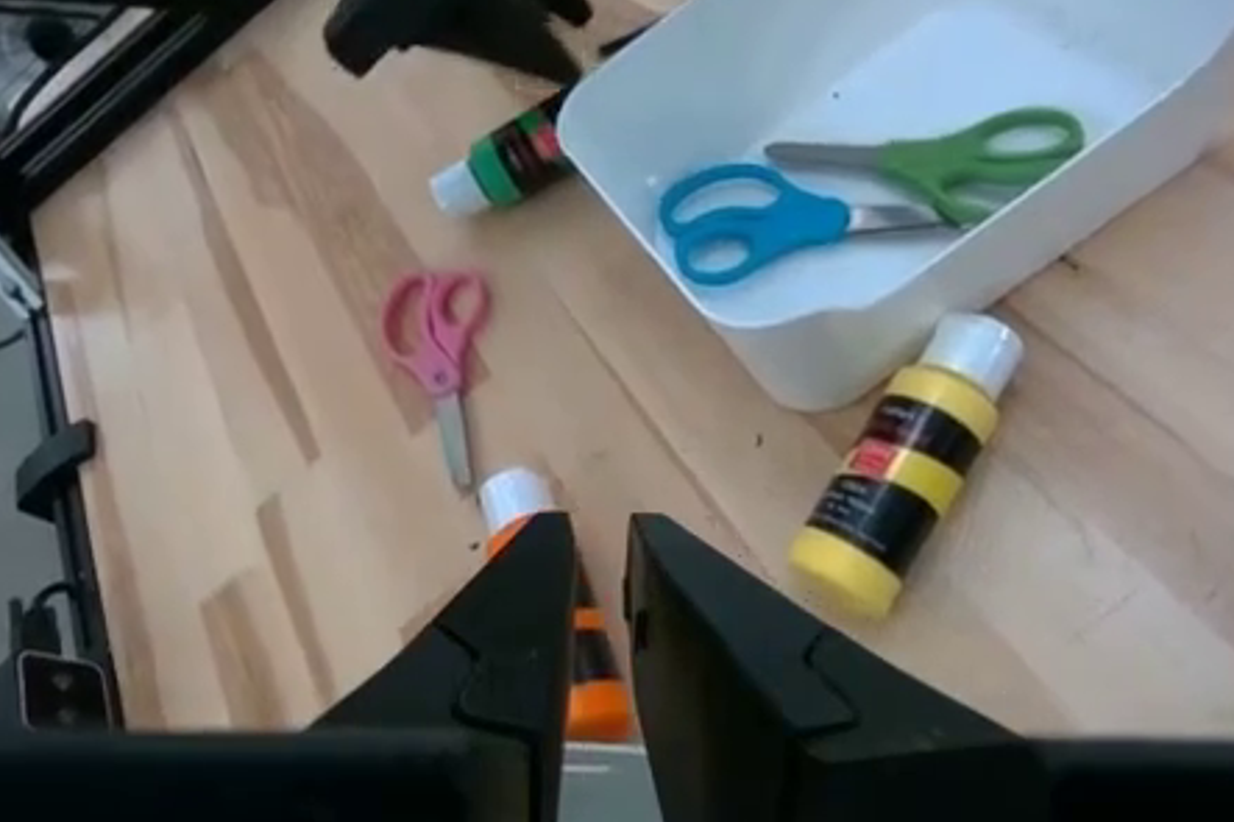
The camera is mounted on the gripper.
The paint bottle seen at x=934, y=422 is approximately 3.2 centimetres in width.
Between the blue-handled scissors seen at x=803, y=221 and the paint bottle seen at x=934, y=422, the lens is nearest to the paint bottle.
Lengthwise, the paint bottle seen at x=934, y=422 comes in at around 10.1 centimetres.
